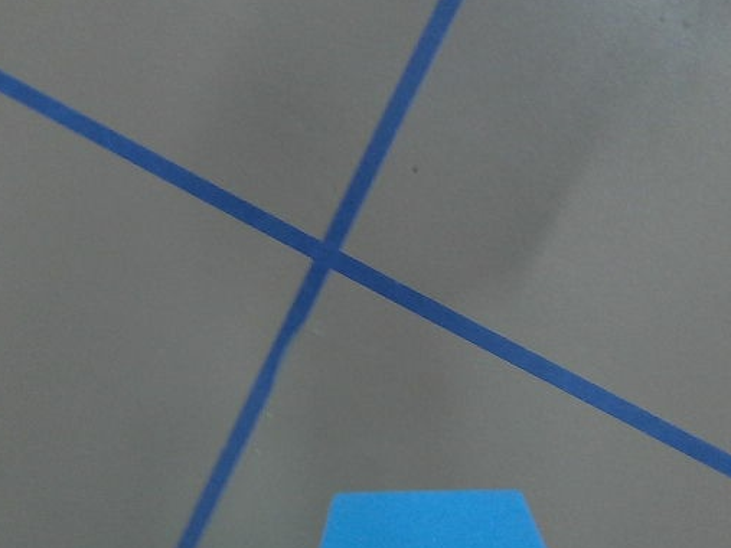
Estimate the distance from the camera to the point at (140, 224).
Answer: 0.342 m
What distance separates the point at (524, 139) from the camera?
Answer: 0.314 m
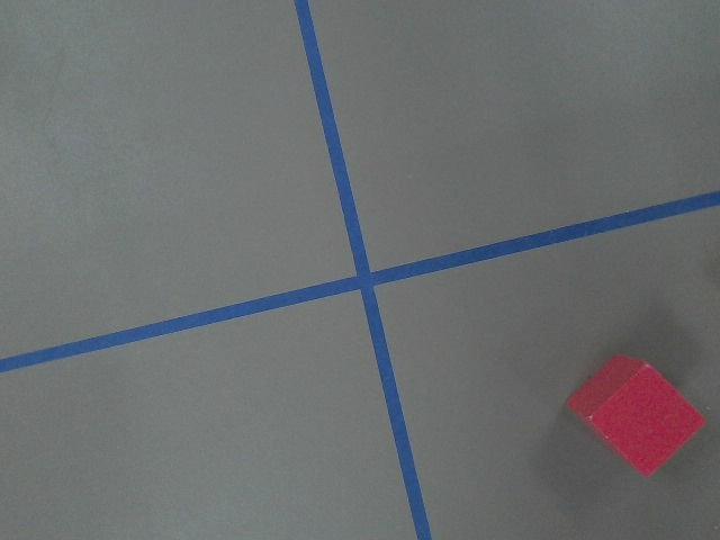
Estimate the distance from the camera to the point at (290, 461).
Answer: 0.377 m
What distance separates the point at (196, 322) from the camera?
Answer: 0.386 m
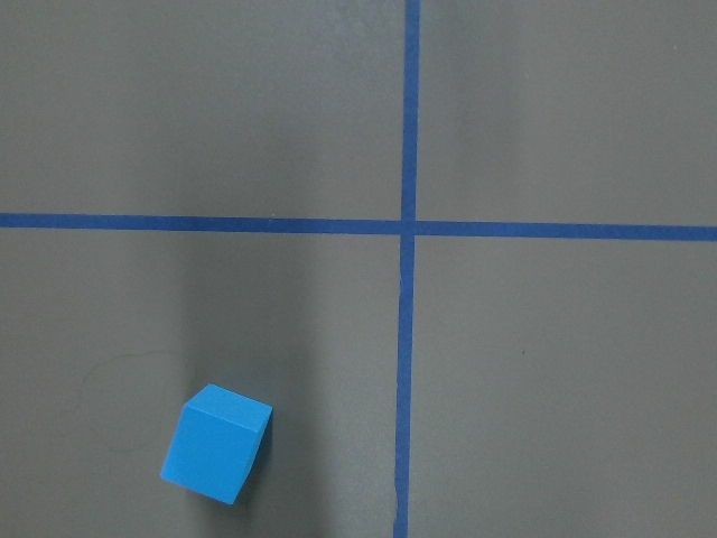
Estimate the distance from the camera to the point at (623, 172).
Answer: 0.355 m
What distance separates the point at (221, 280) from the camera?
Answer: 0.365 m
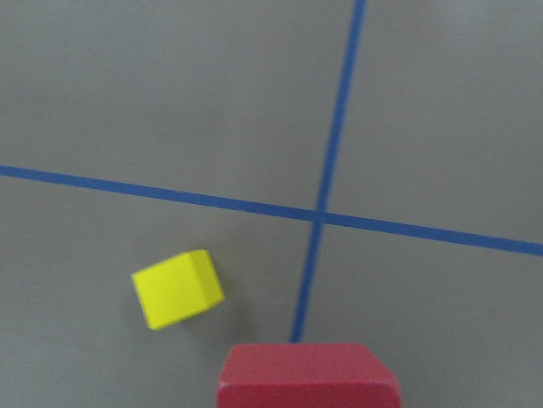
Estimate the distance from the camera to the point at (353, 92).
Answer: 0.357 m
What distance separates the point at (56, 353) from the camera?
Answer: 0.391 m
